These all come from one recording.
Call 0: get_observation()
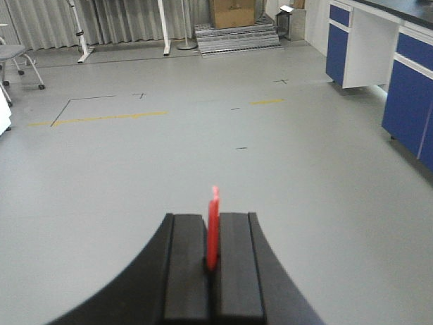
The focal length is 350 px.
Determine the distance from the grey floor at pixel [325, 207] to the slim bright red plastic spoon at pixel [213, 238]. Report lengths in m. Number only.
1.64
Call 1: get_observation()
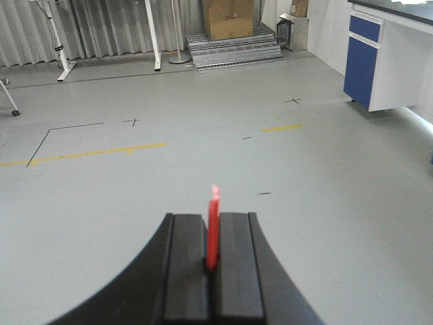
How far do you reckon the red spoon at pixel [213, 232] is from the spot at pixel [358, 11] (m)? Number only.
2.50
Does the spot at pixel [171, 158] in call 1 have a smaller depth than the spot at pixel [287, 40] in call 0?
yes
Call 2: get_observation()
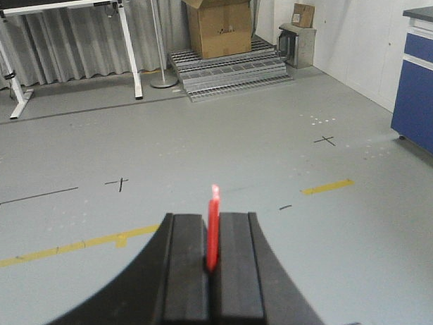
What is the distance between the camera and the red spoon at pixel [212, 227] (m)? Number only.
0.11
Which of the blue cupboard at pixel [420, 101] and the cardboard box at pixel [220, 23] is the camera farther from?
cardboard box
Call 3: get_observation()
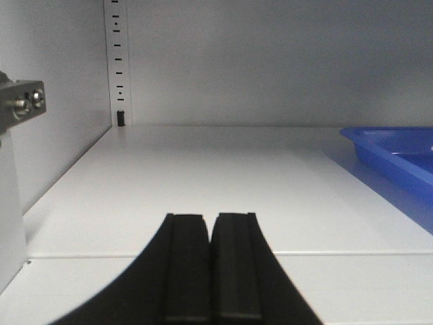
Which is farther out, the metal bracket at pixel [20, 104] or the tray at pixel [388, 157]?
tray
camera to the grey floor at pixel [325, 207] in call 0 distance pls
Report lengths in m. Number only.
1.65
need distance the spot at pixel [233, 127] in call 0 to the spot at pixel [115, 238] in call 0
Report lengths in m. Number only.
1.15
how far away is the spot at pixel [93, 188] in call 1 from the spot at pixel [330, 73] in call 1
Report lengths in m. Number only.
2.34
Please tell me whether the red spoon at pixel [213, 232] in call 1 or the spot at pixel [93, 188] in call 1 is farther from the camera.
spot at pixel [93, 188] in call 1
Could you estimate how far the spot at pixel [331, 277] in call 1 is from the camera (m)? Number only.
1.33
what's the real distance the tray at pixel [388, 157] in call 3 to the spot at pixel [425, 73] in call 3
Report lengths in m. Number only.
0.33
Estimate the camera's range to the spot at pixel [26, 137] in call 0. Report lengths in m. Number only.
2.48
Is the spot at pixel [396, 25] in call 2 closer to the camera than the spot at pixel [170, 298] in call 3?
no
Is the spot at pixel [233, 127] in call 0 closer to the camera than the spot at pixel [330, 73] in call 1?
yes
